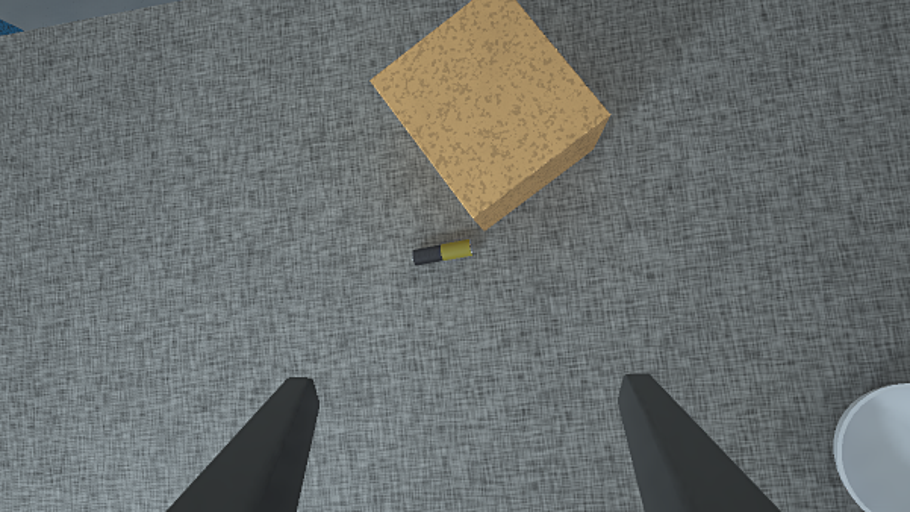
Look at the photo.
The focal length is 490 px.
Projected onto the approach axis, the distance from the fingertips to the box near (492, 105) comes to 25.4 centimetres.
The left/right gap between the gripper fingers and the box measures 1.9 centimetres to the right.
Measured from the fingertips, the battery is 29.6 centimetres away.
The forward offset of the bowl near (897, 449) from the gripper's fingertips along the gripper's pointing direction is 13.3 centimetres.
